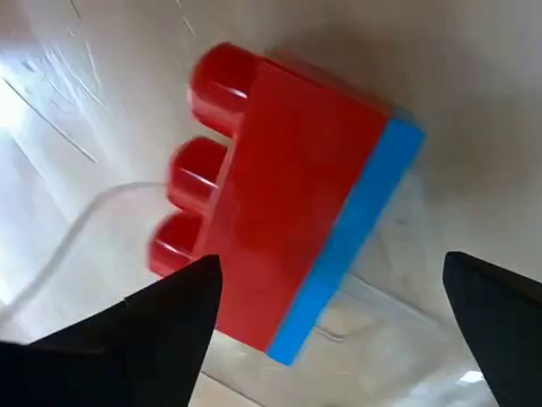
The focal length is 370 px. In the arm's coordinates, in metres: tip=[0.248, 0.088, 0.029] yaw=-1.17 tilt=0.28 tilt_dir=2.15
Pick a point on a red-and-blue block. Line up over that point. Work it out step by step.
Red-and-blue block: at (290, 236)
Where the gripper would land: (342, 255)
Gap right in the image ≈ -0.016 m
Gap up in the image ≈ 0.006 m
Image right, in the arm's axes = (cos(yaw), sin(yaw)) = (cos(-1.17), sin(-1.17)) = (0.390, -0.921)
Image up, in the arm's axes = (-sin(yaw), cos(yaw)) = (0.921, 0.390)
Move = gap right * image right + gap up * image up = -0.016 * (0.390, -0.921) + 0.006 * (0.921, 0.390) = (-0.001, 0.017) m
Target = tip + move = (0.248, 0.088) + (-0.001, 0.017) = (0.247, 0.105) m
Distance to move = sqrt((-0.001)^2 + 0.017^2) = 0.017 m
Lined up before the move (within 0.02 m)? 0.017 < 0.02, so yes
